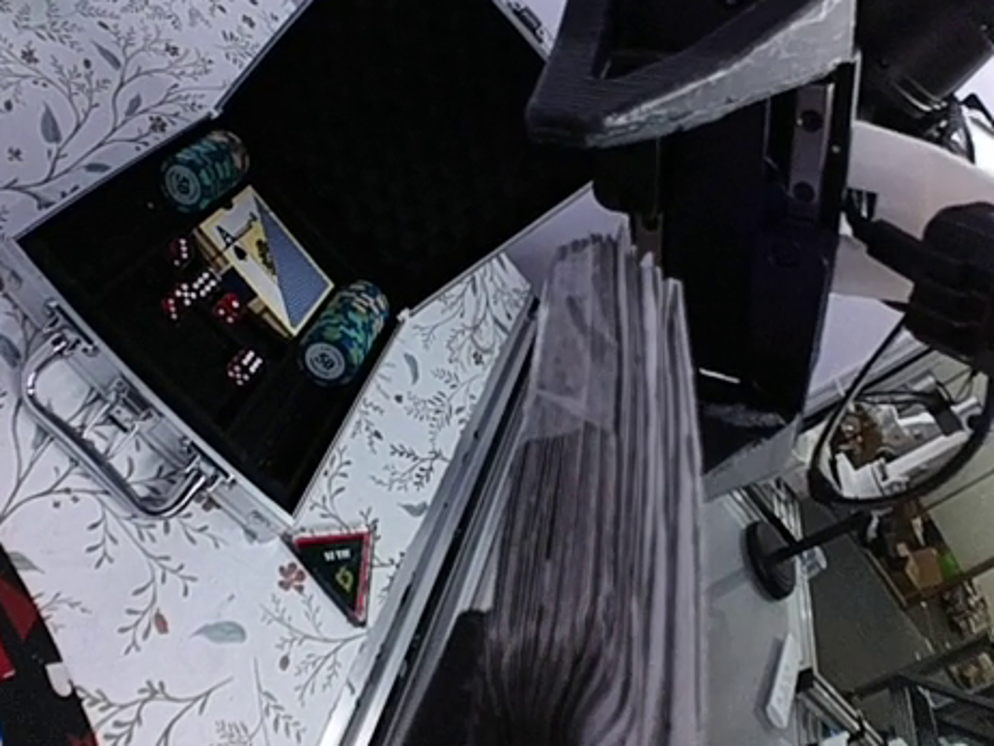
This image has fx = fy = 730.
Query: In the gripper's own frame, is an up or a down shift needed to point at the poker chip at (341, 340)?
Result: For pointing at the poker chip at (341, 340), the required vertical shift in the gripper frame is down.
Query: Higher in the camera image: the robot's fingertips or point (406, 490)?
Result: Point (406, 490) is higher in the camera image.
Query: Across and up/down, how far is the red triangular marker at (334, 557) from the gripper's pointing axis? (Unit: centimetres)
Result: Go 12.2 centimetres to the left and 22.5 centimetres down.
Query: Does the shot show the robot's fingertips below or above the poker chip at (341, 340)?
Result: The robot's fingertips appear below the poker chip at (341, 340) in the shot.
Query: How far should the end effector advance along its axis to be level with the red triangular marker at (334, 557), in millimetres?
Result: The red triangular marker at (334, 557): 212 millimetres.
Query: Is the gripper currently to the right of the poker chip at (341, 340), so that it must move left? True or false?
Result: True
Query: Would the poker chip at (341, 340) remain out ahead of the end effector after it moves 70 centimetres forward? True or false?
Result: False
